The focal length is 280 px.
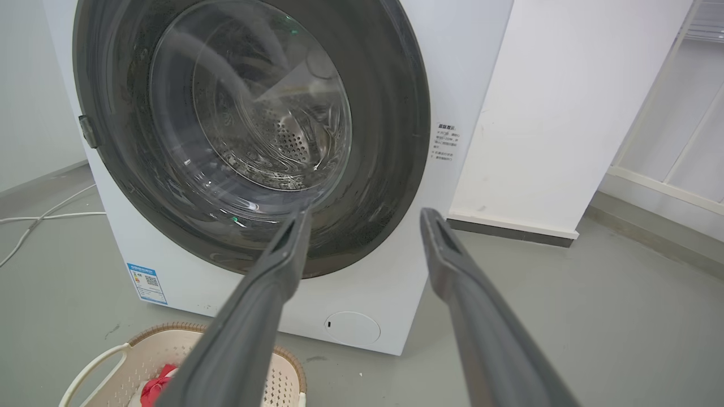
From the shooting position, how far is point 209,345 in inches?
2.52

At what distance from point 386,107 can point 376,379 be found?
54.8 centimetres

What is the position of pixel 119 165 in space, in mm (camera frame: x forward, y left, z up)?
(431, 379, 54)

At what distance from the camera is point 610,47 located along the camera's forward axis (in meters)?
0.77

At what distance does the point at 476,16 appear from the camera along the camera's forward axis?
0.30m

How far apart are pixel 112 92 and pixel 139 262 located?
364 millimetres

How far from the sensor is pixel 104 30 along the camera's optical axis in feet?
1.14

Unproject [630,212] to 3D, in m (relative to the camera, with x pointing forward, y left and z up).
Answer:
(1.293, -1.310, -0.062)

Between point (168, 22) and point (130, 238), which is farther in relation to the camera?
point (130, 238)

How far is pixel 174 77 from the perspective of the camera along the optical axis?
0.41m

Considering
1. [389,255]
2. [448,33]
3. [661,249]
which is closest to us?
[448,33]

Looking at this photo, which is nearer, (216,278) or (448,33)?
(448,33)

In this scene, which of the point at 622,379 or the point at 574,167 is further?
the point at 574,167

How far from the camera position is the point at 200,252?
48.7cm

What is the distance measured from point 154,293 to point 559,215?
129.1 centimetres

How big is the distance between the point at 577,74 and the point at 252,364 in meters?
1.10

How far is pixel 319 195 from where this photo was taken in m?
0.44

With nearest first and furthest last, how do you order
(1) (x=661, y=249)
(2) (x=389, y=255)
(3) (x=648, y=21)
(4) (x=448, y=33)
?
(4) (x=448, y=33)
(2) (x=389, y=255)
(3) (x=648, y=21)
(1) (x=661, y=249)

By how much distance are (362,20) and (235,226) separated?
1.206ft

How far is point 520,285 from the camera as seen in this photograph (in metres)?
0.87

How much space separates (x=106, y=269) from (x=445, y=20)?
1005 mm

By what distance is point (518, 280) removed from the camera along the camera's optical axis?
2.918ft

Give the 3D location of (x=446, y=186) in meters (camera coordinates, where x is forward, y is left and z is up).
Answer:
(0.398, -0.124, 0.020)
